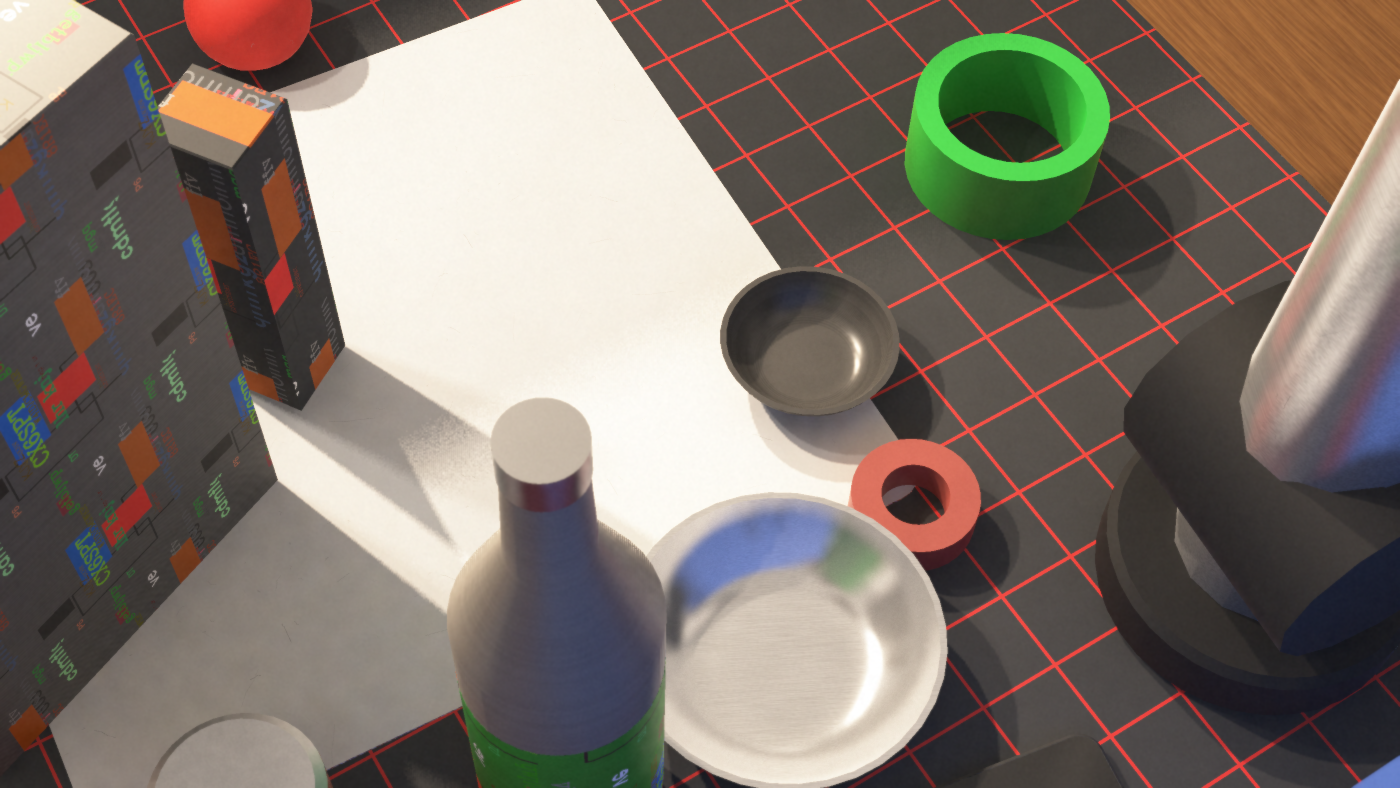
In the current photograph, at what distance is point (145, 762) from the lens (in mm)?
823

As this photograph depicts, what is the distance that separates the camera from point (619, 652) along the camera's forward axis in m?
0.638

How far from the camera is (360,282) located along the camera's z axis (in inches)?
37.92

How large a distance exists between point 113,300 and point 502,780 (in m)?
0.231

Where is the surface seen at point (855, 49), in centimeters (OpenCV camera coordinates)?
(8.6, -19.1, 105.8)

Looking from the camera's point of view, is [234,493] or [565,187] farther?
[565,187]

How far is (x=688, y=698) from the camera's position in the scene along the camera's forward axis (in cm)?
83.7

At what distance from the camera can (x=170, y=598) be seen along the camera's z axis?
866 millimetres

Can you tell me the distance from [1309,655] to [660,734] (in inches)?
11.67

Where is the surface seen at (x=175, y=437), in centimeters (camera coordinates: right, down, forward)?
(-22.0, 1.8, 80.1)

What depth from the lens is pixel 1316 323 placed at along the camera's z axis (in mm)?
695

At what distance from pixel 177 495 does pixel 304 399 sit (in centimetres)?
10.7

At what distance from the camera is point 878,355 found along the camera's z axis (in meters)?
0.931

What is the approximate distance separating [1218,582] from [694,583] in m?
0.230

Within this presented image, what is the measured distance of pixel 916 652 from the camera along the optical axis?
838 millimetres

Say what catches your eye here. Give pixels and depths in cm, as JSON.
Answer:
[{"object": "box", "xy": [256, 229], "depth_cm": 80.6}]

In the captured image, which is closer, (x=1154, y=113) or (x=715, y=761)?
(x=715, y=761)

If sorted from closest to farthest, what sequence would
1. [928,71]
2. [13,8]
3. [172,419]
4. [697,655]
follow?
[13,8] < [172,419] < [697,655] < [928,71]
